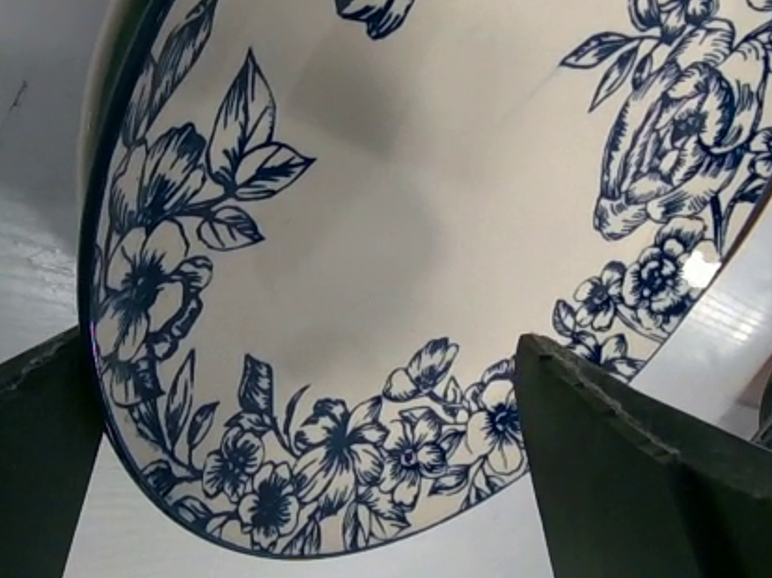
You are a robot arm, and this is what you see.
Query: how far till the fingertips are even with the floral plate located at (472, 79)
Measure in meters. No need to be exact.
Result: 0.06 meters
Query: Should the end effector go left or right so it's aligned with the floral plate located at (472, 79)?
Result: right
